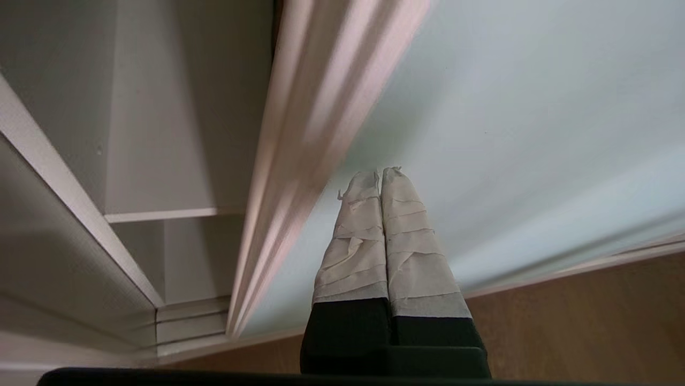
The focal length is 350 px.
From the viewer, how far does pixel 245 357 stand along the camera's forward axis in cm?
81.6

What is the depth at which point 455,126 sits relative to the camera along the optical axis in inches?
7.61

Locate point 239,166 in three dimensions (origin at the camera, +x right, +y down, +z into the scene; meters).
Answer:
(-0.120, -0.037, 0.403)

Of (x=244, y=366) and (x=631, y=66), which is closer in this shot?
(x=631, y=66)

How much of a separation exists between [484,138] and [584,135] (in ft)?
0.26

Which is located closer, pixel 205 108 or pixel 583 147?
pixel 583 147

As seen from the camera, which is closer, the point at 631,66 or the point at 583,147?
the point at 631,66

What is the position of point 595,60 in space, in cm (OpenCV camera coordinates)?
(12.2, -6.7, 16.6)

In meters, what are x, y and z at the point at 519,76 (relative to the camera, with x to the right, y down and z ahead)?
(0.084, -0.059, 0.166)

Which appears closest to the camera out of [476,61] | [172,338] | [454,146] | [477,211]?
[476,61]

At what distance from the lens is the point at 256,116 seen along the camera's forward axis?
435 mm

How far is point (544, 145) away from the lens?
233 mm

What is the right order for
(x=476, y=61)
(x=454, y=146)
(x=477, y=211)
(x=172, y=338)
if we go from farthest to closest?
(x=172, y=338) → (x=477, y=211) → (x=454, y=146) → (x=476, y=61)

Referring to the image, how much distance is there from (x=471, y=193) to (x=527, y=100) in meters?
0.11

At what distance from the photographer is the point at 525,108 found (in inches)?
7.52

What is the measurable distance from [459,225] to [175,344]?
0.65 m

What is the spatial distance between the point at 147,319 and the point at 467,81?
71.6 cm

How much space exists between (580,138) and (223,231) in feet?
2.54

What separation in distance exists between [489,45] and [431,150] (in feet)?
0.25

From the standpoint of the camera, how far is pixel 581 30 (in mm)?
152

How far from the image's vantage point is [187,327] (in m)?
0.74

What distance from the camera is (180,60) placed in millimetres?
439

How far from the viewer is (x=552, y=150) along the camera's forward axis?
24.4 centimetres
